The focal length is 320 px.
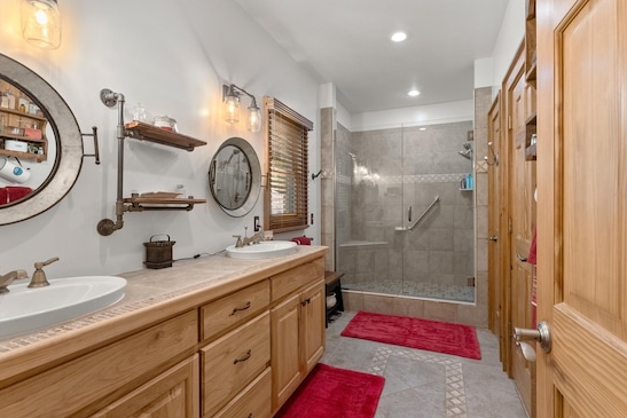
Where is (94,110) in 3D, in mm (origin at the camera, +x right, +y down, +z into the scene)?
(-935, -424, 1382)

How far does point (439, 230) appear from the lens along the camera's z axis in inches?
163

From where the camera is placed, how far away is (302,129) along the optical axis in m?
3.06

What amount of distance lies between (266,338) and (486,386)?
5.15ft

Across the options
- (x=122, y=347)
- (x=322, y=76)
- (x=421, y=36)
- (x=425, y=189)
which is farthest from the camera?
(x=425, y=189)

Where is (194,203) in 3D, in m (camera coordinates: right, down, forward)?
(-0.62, -0.03, 1.68)

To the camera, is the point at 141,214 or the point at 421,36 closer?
the point at 141,214

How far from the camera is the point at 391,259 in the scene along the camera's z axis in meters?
4.26

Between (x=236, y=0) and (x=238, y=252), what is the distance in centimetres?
175

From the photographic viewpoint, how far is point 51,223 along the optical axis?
1235mm

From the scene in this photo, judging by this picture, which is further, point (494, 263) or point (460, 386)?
point (494, 263)

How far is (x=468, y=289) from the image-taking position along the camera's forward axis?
356 centimetres

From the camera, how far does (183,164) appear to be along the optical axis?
5.94ft

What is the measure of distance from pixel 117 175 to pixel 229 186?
0.78 metres

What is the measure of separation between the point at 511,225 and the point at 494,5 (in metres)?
1.56

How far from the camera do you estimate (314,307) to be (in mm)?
2176

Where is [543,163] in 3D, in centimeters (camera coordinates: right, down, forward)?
(56, -11, 74)

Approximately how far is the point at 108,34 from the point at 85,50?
14 centimetres

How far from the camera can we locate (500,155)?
7.64 feet

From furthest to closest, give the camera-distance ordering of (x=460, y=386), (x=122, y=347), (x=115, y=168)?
(x=460, y=386) → (x=115, y=168) → (x=122, y=347)

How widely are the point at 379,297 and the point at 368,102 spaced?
8.18 feet

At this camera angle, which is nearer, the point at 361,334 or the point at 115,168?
the point at 115,168

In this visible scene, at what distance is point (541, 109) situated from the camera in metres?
0.76
